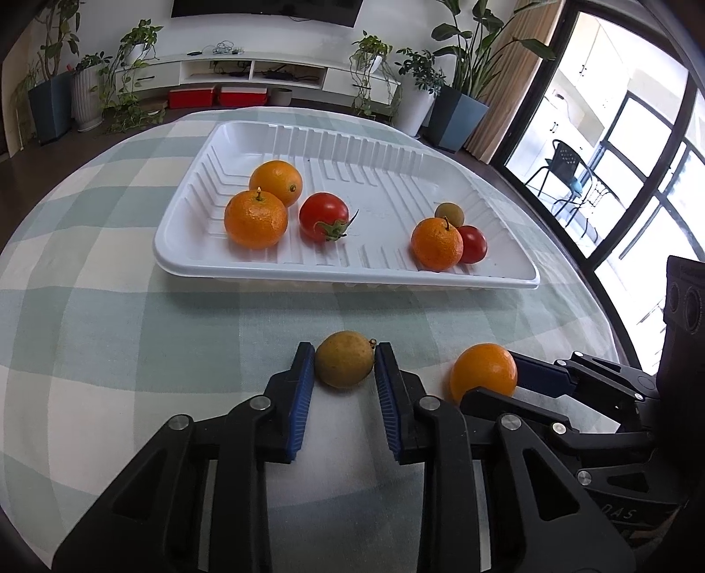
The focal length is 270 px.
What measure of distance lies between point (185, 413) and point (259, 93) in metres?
2.23

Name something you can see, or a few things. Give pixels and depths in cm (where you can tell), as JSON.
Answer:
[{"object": "white ribbed plastic tray", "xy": [507, 276]}, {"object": "small yellow-brown fruit", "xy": [345, 359], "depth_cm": 12.1}, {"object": "checked tablecloth", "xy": [110, 331]}]

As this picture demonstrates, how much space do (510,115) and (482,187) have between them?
2458 mm

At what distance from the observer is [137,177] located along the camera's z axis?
0.19 metres

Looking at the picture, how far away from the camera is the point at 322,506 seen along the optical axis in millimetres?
93

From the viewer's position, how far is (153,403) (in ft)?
0.33

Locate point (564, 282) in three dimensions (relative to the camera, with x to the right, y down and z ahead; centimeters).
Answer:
(30.8, -0.1, 28.8)

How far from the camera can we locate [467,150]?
8.100 feet

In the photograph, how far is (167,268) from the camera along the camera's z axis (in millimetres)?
114

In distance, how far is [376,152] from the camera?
0.977 ft

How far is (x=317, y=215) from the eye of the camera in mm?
181

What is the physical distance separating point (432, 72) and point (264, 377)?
7.885 ft

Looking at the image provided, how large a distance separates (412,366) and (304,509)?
0.10 m

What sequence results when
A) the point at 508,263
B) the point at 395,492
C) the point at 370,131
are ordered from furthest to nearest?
the point at 370,131 > the point at 508,263 > the point at 395,492

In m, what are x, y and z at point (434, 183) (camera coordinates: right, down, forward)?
(0.121, -0.133, 0.331)

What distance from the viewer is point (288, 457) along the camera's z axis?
6.4cm

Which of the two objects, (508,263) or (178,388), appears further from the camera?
(508,263)

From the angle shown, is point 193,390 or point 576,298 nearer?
point 193,390
